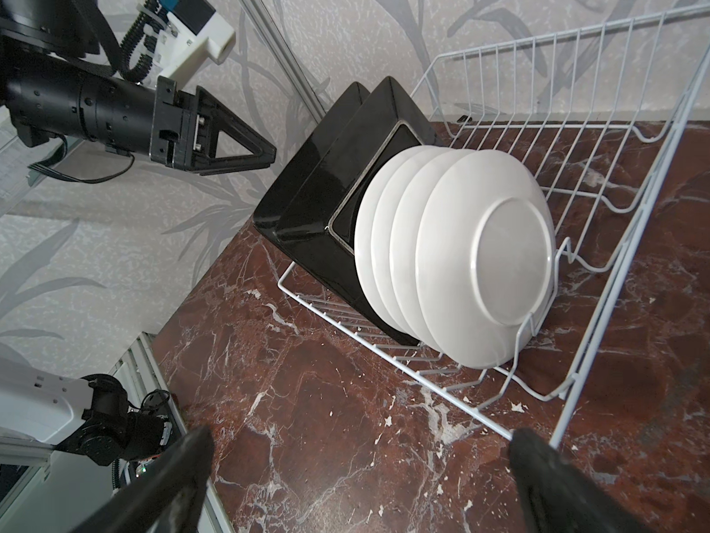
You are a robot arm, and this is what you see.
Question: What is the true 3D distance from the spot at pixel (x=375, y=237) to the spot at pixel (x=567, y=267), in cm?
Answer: That's roughly 24 centimetres.

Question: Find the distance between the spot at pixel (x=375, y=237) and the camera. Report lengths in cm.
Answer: It's 28 centimetres away.

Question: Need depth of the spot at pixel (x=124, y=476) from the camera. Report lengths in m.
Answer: Looks like 0.52 metres.

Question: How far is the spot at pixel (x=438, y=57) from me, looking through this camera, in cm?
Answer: Somewhere near 50 centimetres.

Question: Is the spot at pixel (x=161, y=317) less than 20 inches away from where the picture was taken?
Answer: No

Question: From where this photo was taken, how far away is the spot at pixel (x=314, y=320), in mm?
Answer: Maybe 498 millimetres.

